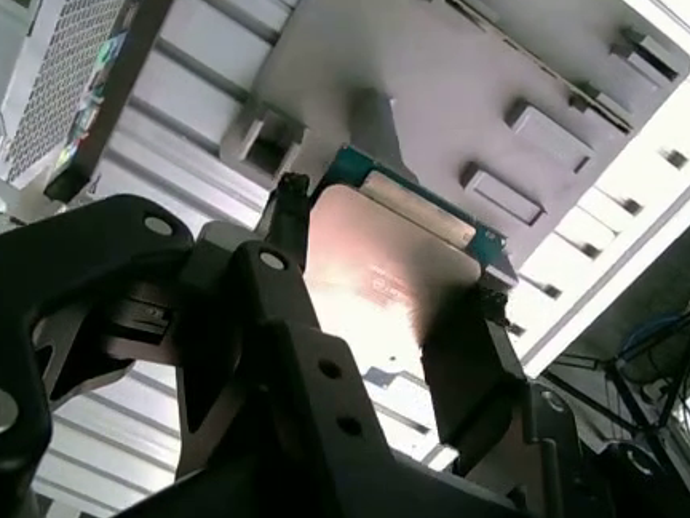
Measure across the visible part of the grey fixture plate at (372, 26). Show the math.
Actual size ≈ 21.5 cm
Opposite edges: (300, 3), (602, 170)
Size in the image = √((602 - 300)² + (170 - 3)²) = 345 px
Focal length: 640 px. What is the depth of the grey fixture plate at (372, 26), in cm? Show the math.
Depth = focal length · actual size / size in the image = 640 · 21.5 / 345 = 39.9 cm
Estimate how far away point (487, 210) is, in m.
0.425
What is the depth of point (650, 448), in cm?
118.6
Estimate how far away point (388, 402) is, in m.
0.523
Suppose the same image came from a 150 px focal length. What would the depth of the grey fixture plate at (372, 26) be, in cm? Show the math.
Depth = focal length · actual size / size in the image = 150 · 21.5 / 345 = 9.3 cm
